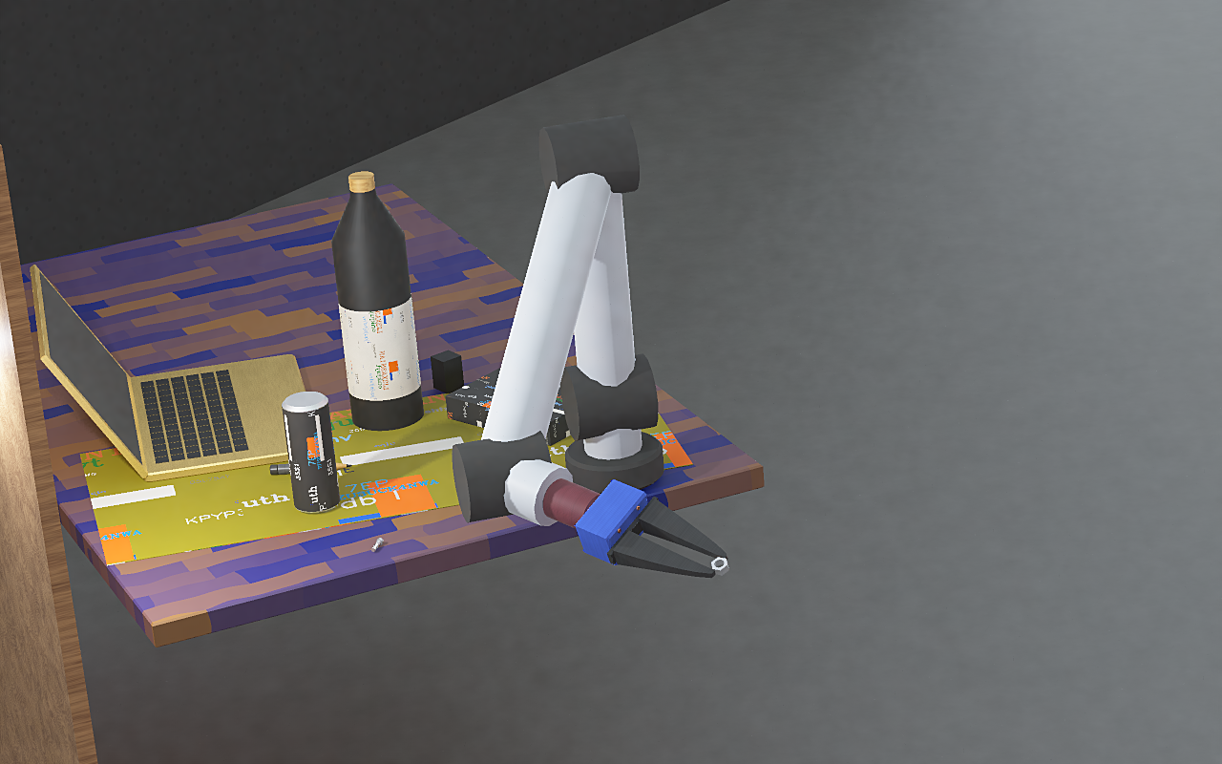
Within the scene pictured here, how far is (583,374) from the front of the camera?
3.831 m

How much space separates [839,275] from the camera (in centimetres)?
635.5

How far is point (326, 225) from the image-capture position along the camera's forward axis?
477.4 cm

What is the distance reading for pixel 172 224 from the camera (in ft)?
22.298

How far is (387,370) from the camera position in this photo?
4048 mm

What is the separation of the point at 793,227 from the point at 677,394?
83.1cm

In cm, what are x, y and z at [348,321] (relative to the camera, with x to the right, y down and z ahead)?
(-31.3, -7.2, 403.6)

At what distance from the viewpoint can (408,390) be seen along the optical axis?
4.070 m

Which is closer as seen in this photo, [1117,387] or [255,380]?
[255,380]

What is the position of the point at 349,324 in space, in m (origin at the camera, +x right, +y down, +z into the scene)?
(-0.312, -0.069, 4.036)

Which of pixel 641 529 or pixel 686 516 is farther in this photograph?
pixel 686 516

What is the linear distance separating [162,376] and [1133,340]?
225.2 cm

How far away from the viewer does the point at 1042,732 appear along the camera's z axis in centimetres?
468.0

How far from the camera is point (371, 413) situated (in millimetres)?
4071

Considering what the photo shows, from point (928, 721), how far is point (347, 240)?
4.065 feet

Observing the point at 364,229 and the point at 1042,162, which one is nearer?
the point at 364,229

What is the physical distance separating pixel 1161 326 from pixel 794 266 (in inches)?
29.98
